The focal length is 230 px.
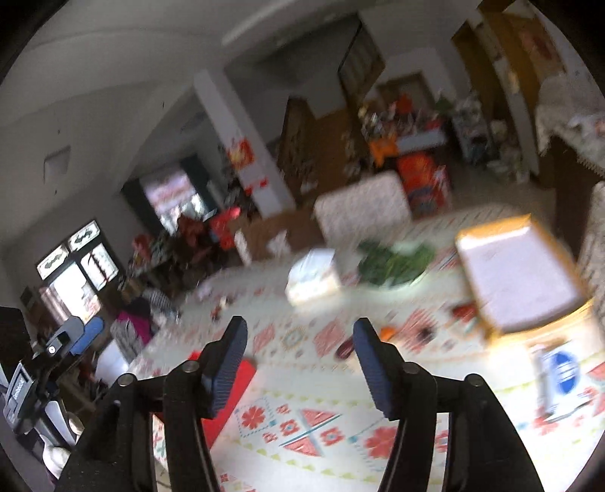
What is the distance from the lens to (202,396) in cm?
6.5

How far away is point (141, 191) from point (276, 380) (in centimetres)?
599.7

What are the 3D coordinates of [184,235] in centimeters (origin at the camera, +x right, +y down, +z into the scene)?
(-189.3, -42.4, 349.3)

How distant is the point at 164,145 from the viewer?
395.0 cm

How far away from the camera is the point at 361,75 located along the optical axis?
128.88 inches

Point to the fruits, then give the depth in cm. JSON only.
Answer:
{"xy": [390, 335], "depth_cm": 35.4}

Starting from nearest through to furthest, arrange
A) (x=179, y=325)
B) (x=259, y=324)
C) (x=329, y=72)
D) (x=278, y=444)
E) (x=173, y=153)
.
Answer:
(x=278, y=444) < (x=259, y=324) < (x=179, y=325) < (x=329, y=72) < (x=173, y=153)

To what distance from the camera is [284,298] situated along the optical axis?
662mm

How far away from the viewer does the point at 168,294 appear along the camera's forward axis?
11.649 feet

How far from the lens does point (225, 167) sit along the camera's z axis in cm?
566.1

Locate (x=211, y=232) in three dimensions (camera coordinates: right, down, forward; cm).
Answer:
(-150.1, -50.1, 379.3)

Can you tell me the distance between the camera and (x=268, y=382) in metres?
0.414

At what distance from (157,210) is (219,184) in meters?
1.917

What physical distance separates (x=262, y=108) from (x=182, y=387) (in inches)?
203.63

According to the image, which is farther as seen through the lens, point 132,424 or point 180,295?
point 180,295

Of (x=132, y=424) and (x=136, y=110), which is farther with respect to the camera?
(x=136, y=110)

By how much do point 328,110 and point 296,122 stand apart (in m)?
0.769

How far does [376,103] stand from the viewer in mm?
2539

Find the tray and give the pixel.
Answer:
[518,273]
